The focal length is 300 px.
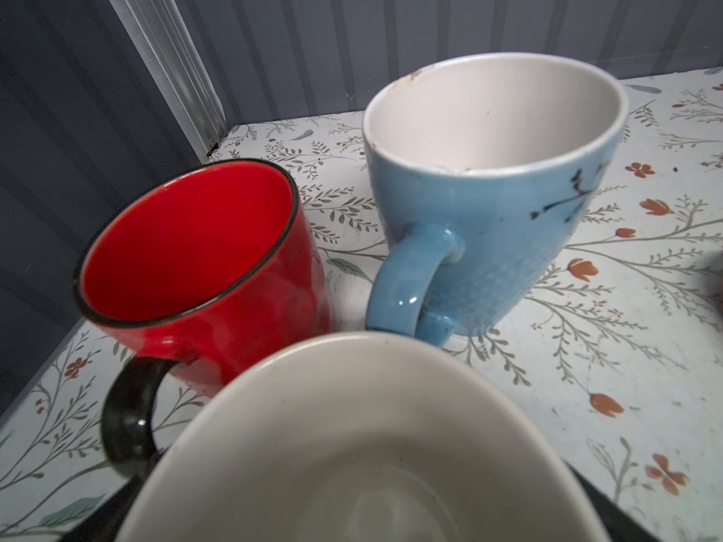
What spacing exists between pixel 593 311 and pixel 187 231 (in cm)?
21.4

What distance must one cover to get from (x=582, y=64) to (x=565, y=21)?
304 millimetres

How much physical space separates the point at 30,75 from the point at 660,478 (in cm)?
47.4

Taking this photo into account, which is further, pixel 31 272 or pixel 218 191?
pixel 31 272

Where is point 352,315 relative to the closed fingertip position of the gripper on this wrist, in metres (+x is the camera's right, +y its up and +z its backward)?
(-0.004, 0.025, -0.089)

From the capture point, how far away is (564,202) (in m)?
0.08

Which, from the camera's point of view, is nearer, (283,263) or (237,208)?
(283,263)

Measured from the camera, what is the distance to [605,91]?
0.314 ft

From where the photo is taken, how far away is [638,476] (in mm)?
118

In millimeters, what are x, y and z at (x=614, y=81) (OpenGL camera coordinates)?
(77, 54, -94)

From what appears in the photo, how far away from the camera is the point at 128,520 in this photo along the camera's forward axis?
5.8cm

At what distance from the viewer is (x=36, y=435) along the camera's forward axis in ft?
0.55

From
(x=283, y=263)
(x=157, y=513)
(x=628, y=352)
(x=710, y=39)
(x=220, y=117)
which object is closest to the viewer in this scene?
(x=157, y=513)

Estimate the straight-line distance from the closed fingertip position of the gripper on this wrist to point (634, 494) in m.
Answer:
0.11

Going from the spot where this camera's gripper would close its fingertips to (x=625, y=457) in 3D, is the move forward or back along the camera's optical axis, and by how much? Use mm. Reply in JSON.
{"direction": "forward", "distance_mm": 27}

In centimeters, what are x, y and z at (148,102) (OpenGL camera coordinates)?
(-25.7, 19.0, -36.0)

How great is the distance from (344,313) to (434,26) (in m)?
0.32

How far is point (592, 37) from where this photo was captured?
0.32 meters

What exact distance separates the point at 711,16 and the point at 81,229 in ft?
2.08

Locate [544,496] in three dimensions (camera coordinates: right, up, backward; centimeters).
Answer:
(3.6, -4.2, -6.1)

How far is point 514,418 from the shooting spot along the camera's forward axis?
0.06 m

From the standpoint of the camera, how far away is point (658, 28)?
30.7 centimetres

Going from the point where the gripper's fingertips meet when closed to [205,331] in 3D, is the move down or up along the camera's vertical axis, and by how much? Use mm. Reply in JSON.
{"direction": "up", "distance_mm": 32}

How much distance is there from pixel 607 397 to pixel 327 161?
0.870 feet

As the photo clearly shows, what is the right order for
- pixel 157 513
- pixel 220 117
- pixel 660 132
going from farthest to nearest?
pixel 220 117 > pixel 660 132 > pixel 157 513

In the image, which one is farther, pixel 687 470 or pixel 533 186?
pixel 687 470

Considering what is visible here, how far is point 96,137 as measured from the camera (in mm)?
302
